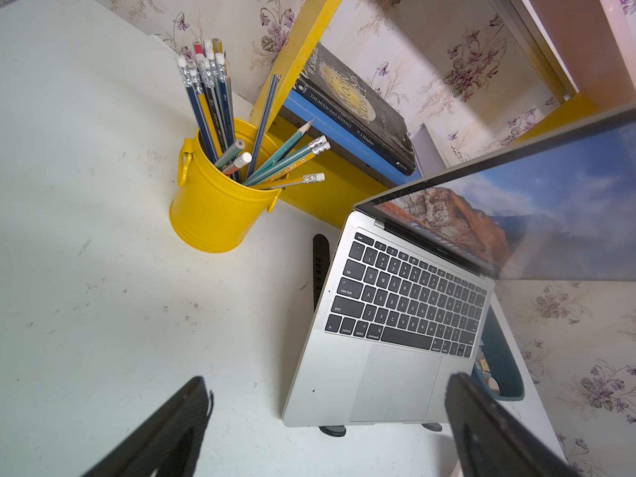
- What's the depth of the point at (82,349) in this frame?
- Roughly 0.222 m
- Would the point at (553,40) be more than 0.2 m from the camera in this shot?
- Yes
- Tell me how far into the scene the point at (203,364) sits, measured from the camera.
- Roughly 0.263 m
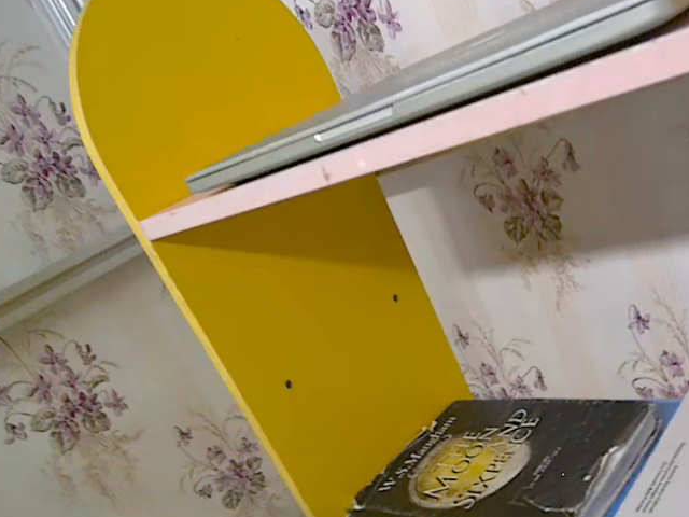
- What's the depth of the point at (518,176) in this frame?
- Roughly 0.615 m
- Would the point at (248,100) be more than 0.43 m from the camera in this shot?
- Yes
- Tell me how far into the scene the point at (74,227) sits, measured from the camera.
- Roughly 0.893 m
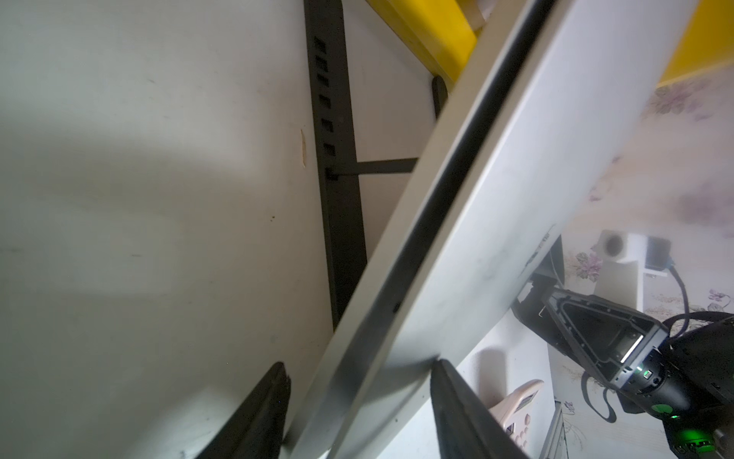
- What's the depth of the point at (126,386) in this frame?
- Roughly 0.082 m
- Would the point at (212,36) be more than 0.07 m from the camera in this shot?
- Yes
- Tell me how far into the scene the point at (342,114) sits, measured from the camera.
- Roughly 0.161 m
